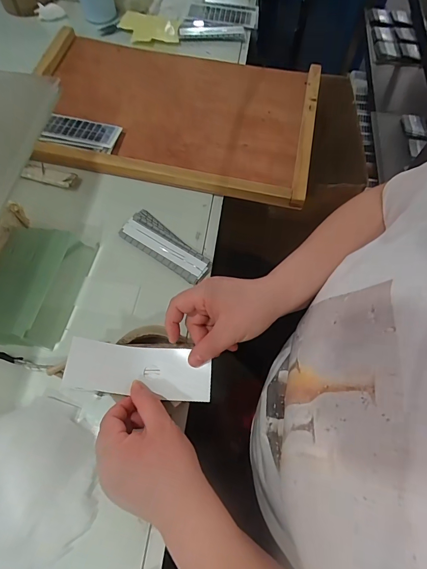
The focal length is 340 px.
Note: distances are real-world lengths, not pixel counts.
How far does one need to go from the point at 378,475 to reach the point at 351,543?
4.8cm

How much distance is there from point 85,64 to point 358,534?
0.761 meters

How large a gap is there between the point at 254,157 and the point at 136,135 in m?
0.195

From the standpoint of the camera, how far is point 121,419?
1.005 feet

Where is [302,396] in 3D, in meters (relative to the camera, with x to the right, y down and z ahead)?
(0.078, 0.099, 0.301)

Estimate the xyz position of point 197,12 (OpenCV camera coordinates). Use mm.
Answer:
(-33, -557, 697)

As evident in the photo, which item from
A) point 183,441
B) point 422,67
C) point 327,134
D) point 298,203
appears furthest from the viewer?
point 422,67

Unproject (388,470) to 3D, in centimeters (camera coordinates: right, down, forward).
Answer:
(11.0, 11.7, 21.4)

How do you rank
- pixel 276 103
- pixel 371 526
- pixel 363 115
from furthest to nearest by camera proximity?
pixel 363 115 > pixel 276 103 > pixel 371 526

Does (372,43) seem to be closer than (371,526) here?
No

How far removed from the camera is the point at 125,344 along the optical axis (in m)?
0.370

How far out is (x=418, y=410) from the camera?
217mm

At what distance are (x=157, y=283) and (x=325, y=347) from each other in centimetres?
23.2

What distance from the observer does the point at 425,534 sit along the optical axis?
184 millimetres

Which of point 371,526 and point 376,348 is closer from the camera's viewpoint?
point 371,526

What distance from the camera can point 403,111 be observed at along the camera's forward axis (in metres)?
1.245

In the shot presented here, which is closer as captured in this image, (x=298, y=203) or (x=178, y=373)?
(x=178, y=373)

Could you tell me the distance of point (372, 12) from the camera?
128.4 centimetres

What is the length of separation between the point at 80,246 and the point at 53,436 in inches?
8.98

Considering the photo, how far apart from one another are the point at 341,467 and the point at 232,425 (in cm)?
41.7

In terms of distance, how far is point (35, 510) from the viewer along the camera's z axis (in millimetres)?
331

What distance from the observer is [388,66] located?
121.3cm

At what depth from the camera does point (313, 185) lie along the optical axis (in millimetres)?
846
